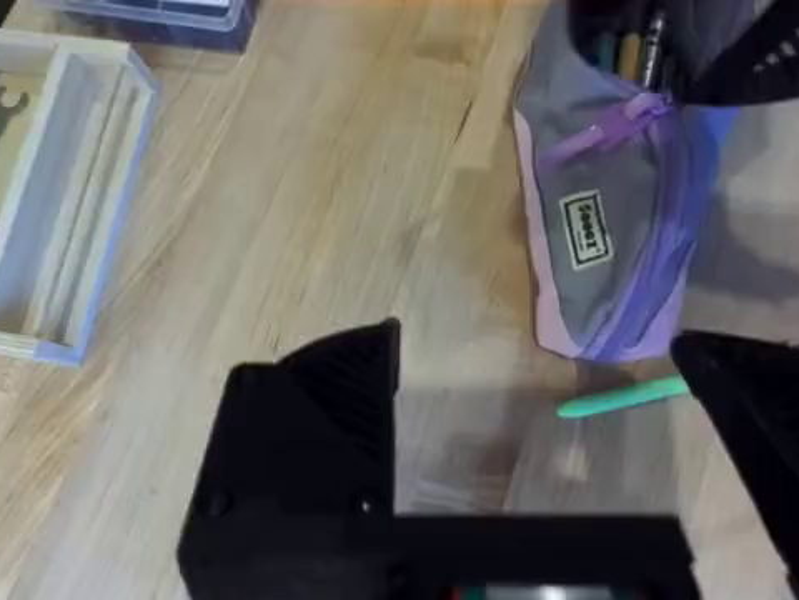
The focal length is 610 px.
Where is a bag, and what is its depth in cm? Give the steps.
Position in the image: (618, 150)
Edge pixels: (558, 352), (631, 82)
Span in the image = sqrt((631 - 558)^2 + (352 - 82)^2) = 280 px
Physical span: about 13.4 cm
Depth = focal length * physical span / span in the image = 610 * 13.4 / 280 = 29.2 cm
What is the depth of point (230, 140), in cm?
37.6
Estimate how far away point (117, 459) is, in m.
0.335
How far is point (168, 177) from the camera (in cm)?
37.3
